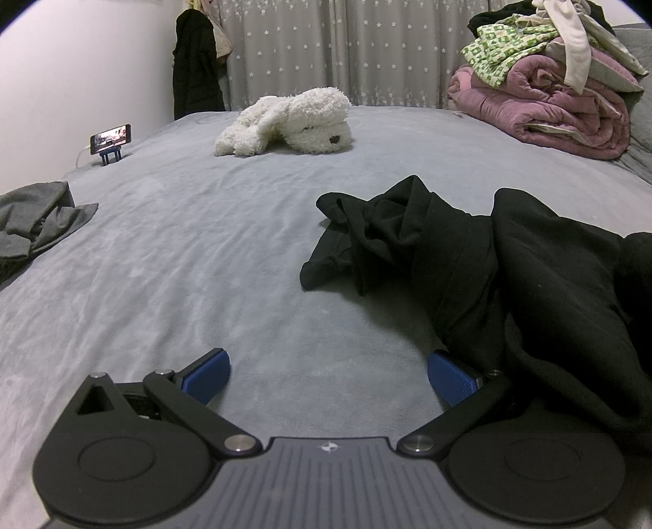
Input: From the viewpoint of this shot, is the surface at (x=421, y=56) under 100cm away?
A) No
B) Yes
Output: A)
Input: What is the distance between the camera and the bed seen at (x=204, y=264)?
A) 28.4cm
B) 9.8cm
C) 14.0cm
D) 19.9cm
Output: D)
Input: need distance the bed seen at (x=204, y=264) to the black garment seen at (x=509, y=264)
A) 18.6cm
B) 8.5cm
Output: A)
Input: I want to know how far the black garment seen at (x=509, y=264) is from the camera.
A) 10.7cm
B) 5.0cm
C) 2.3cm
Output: A)
